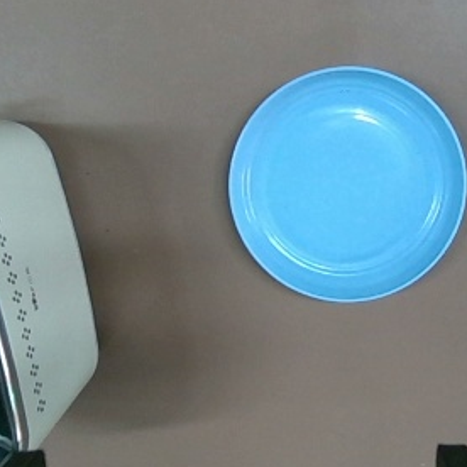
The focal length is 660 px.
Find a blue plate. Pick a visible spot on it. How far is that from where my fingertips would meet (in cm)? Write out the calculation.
Where the fingertips would meet: at (246, 461), depth: about 16.4 cm
Blue plate: at (347, 168), depth: about 56.4 cm
Ahead = object depth - fingertip depth = 56.4 - 16.4 = 40.0 cm
Right of the fingertips: about 6.2 cm
Down from the fingertips: about -10.1 cm
Straight-line distance = sqrt(ahead^2 + right^2 + down^2) = sqrt(40.0^2 + 6.2^2 + (-10.1)^2) = 41.7 cm
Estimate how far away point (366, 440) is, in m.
0.615
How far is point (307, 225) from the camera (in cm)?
57.2
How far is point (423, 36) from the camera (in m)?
0.552
